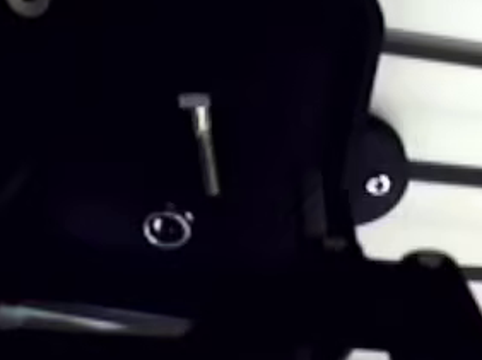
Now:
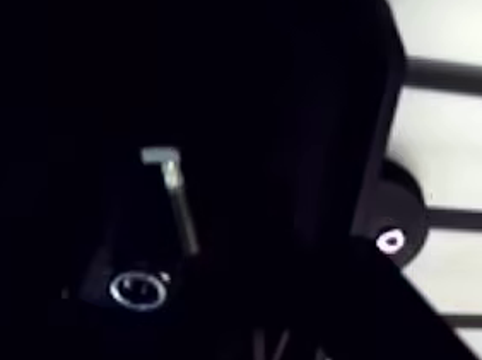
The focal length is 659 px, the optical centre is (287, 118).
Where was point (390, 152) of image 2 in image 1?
[374, 109]
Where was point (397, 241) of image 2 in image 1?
[383, 185]
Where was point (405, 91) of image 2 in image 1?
[386, 56]
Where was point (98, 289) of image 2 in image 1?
[132, 228]
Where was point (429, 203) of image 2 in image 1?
[411, 157]
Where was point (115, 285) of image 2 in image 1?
[147, 224]
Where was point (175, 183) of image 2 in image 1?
[203, 127]
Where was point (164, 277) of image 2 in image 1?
[189, 216]
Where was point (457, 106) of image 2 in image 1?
[432, 72]
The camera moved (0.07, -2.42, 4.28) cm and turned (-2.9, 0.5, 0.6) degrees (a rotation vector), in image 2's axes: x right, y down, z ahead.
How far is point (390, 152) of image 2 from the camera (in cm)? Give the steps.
Same point in image 1: (374, 109)
Lens distortion: small
Without the rotation = (374, 109) rotated by (2.9, -0.5, -0.6) degrees = (368, 75)
Shift in y = 75 - 152 = -77 px
Pixels from centre = 75 - 118 = -43 px
Depth = (focal length · move down - pixels from centre · move ahead) / shift = (659 · (-2.42) - (-43) · 4.28) / (-77) = (-1594.78 - (-184.04)) / (-77) = -1410.74 / (-77) = 18.3 cm
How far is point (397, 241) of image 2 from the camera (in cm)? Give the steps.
Same point in image 1: (383, 185)
Lens distortion: small
Without the rotation = (383, 185) rotated by (2.9, -0.5, -0.6) degrees = (377, 150)
Shift in y = 150 - 241 = -91 px
Pixels from centre = 150 - 118 = 32 px
Depth = (focal length · move down - pixels from centre · move ahead) / shift = (659 · (-2.42) - 32 · 4.28) / (-91) = (-1594.78 - 136.96) / (-91) = -1731.74 / (-91) = 19.0 cm
